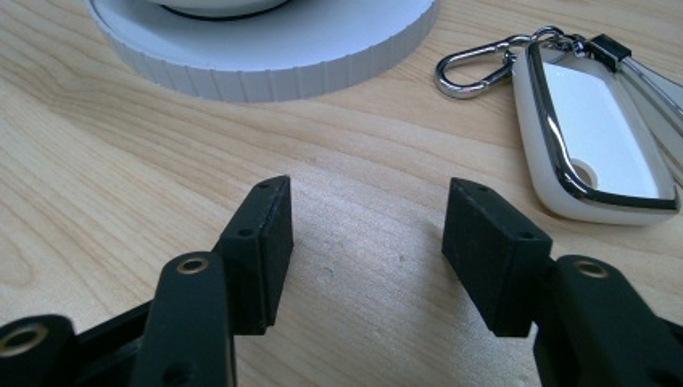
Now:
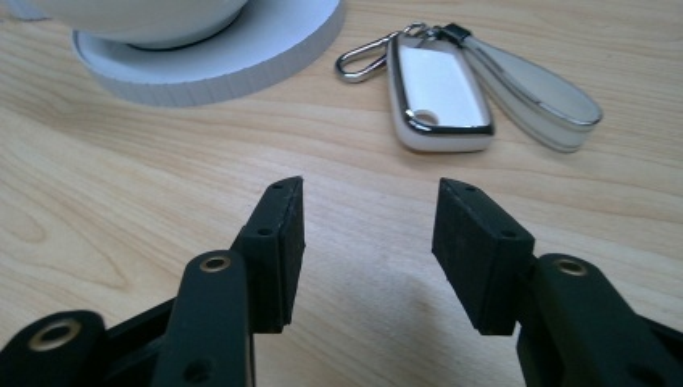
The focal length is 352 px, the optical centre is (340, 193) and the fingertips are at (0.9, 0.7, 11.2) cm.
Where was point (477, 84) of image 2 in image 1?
[647, 132]
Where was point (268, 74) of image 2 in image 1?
[349, 72]
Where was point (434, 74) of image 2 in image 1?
[583, 107]
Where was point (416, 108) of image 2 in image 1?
[569, 157]
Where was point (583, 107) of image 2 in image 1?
out of view
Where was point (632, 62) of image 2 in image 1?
out of view
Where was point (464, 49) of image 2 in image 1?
[619, 74]
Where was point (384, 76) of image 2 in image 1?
[501, 96]
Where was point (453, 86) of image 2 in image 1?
[610, 128]
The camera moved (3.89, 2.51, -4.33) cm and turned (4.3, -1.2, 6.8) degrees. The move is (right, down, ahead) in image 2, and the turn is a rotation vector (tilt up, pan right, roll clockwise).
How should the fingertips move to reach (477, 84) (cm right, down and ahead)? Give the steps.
Same point in image 1: (647, 132)
Lens distortion: small
With the camera's turn undone = (647, 132) rotated by (-4.3, 1.2, -6.8) degrees = (648, 122)
Shift in x = 648 - 477 = 171 px
Pixels from centre = 648 - 340 = 308 px
Depth = (focal length * move right - pixels from centre * move ahead) / shift = (352 * 3.89 - 308 * (-4.33)) / 171 = (1369.28 - (-1333.64)) / 171 = 2702.92 / 171 = 15.8 cm
Right of the camera = (x - centre x) * depth / focal length = (477 - 340) * 15.8 / 352 = 6.1 cm
Down from the camera = (y - centre y) * depth / focal length = (84 - 193) * 15.8 / 352 = -4.9 cm
From the fingertips = (right, down, depth) - fingertips = (6.1, -4.9, 15.8) - (0.9, 0.7, 11.2) = (5.2, -5.6, 4.6) cm
Between the fingers? no
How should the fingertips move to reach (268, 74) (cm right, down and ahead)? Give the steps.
Same point in image 1: (349, 72)
Lens distortion: small
With the camera's turn undone = (349, 72) rotated by (-4.3, 1.2, -6.8) degrees = (344, 100)
Shift in x = 344 - 268 = 76 px
Pixels from centre = 344 - 340 = 4 px
Depth = (focal length * move right - pixels from centre * move ahead) / shift = (352 * 3.89 - 4 * (-4.33)) / 76 = (1369.28 - (-17.32)) / 76 = 1386.6 / 76 = 18.2 cm
Right of the camera = (x - centre x) * depth / focal length = (268 - 340) * 18.2 / 352 = -3.7 cm
Down from the camera = (y - centre y) * depth / focal length = (74 - 193) * 18.2 / 352 = -6.2 cm
From the fingertips = (right, down, depth) - fingertips = (-3.7, -6.2, 18.2) - (0.9, 0.7, 11.2) = (-4.6, -6.9, 7.0) cm
Between the fingers? no
